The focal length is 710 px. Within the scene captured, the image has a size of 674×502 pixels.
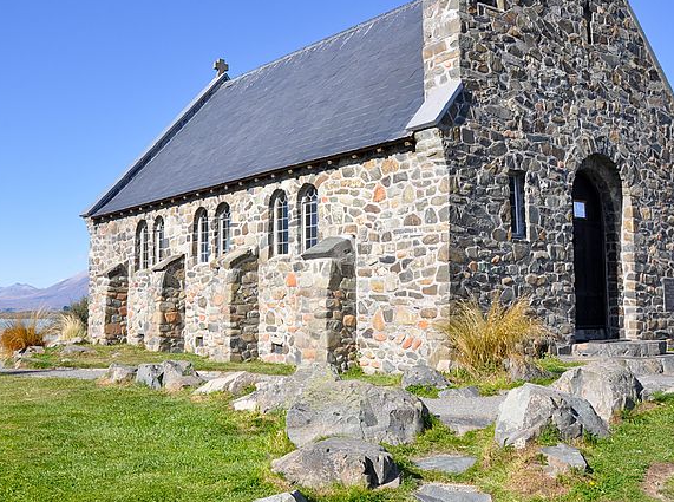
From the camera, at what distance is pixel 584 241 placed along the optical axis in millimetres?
17265

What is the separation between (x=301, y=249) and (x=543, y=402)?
10066 mm

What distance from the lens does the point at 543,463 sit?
6492 millimetres

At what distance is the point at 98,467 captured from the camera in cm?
680

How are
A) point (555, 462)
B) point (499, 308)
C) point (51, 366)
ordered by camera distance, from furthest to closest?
1. point (51, 366)
2. point (499, 308)
3. point (555, 462)

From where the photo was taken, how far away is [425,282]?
1369 cm

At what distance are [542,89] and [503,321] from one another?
5.62 metres

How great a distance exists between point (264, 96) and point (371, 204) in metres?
9.72

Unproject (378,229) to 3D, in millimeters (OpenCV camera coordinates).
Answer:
(837, -436, 14631)

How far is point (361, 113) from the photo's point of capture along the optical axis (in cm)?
1602

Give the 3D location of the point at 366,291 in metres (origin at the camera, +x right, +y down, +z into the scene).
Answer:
(0.60, 0.83, 14.85)

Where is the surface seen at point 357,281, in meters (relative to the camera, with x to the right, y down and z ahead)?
(0.41, 0.65, 15.05)

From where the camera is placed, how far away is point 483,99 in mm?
14277

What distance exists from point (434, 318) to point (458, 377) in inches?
65.0

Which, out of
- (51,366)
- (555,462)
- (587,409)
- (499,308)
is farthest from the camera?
(51,366)

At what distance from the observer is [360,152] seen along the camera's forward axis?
1478cm

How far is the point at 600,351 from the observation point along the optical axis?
48.5ft

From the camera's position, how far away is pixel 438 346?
1322cm

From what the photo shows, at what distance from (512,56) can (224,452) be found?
10885mm

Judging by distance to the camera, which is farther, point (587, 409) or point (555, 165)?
point (555, 165)

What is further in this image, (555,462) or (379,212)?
(379,212)

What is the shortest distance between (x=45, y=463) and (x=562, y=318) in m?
11.4
